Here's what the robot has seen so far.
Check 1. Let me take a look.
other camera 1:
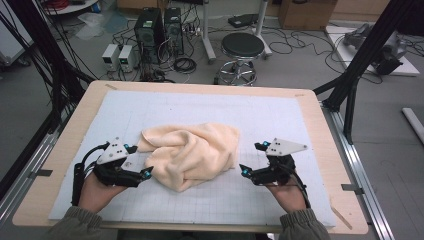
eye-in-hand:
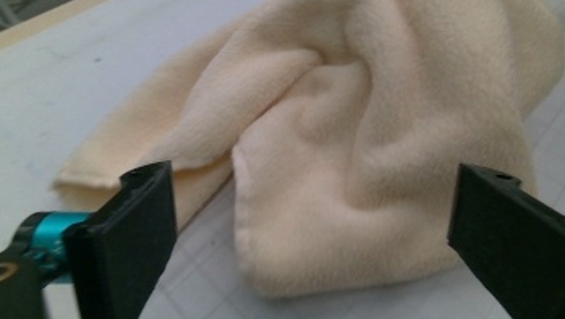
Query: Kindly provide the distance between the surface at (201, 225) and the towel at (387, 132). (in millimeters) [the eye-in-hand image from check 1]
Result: about 114mm
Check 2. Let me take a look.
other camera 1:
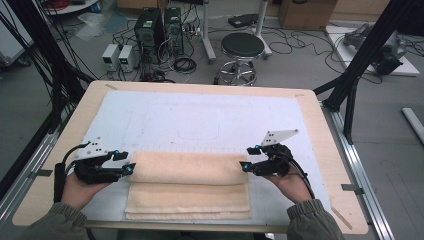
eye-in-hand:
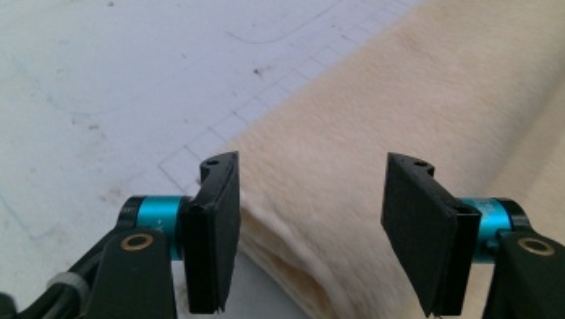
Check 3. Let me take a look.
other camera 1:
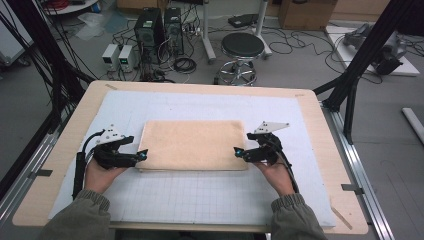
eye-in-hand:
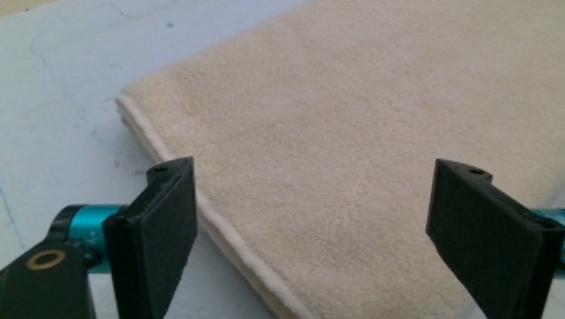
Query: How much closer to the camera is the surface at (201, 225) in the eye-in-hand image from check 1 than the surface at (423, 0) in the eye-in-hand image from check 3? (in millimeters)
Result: 57mm
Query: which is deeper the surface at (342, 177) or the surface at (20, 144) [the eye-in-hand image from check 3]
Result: the surface at (20, 144)
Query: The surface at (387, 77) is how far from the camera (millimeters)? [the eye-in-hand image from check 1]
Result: about 171mm
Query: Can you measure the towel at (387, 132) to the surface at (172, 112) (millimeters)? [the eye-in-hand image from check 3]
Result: about 109mm
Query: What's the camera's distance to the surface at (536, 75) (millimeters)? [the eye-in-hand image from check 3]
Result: about 206mm
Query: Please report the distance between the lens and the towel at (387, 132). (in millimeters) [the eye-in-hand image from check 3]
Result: about 176mm
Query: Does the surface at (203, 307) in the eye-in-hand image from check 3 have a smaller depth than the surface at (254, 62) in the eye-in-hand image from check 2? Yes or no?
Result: yes
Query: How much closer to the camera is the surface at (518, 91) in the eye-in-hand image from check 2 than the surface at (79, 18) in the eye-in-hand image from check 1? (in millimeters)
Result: 145mm
